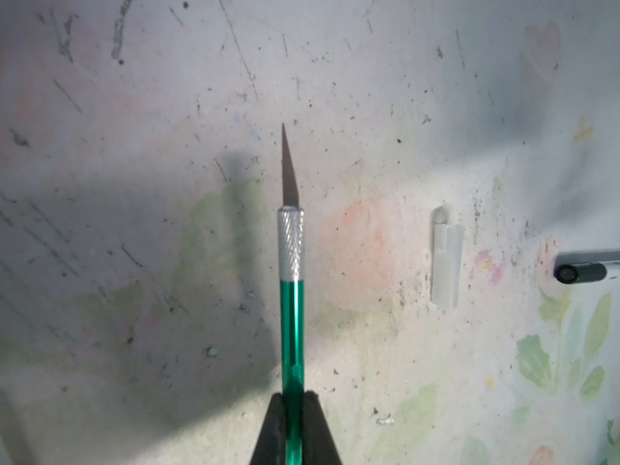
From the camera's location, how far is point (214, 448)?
0.10 metres

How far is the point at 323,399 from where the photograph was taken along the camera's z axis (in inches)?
4.53

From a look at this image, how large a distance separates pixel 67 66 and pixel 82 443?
0.363 ft

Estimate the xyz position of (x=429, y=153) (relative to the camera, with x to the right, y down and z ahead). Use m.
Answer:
(0.058, -0.036, 0.135)

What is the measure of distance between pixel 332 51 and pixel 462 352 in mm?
160

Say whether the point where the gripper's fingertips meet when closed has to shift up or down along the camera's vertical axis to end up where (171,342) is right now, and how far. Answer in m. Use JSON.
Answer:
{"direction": "up", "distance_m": 0.019}

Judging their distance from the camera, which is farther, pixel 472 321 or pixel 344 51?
pixel 472 321

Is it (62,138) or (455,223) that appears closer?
(62,138)

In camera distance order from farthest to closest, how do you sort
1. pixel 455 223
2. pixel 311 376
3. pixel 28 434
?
1. pixel 455 223
2. pixel 311 376
3. pixel 28 434

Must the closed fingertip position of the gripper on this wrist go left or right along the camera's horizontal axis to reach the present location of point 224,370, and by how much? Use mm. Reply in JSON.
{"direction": "left", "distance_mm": 27}

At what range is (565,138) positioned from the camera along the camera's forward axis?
0.18 m

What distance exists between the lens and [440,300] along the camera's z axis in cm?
14.1

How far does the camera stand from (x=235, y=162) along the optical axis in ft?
0.31

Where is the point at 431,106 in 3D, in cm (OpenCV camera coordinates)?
(5.8, -5.7, 13.4)

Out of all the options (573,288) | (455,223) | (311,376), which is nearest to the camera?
(311,376)

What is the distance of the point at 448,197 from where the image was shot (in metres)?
0.14

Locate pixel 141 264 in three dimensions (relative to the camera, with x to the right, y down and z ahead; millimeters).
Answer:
(-57, 10, 84)

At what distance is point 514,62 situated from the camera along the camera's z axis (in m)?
0.16

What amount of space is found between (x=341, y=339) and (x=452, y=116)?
11.8 cm

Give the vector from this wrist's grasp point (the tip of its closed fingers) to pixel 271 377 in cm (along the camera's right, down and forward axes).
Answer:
(-1.0, 0.0, 1.2)

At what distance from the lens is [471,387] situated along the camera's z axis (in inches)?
6.18

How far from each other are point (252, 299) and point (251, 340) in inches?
0.61

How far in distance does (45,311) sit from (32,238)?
2.1 centimetres

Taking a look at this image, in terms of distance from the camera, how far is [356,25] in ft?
0.38

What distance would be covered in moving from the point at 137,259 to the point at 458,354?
0.17 meters

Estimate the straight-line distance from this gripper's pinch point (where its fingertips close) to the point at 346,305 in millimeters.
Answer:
42

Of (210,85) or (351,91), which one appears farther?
(351,91)
